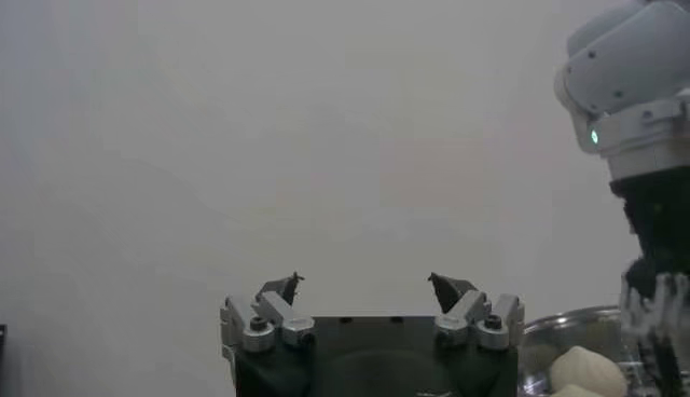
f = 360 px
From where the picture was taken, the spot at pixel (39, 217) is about 677 millimeters away.
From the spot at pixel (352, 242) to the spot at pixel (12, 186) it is 661 millimeters.
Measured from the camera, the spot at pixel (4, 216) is 677 millimeters away.
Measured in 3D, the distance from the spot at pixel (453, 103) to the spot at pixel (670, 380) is 540 millimeters.
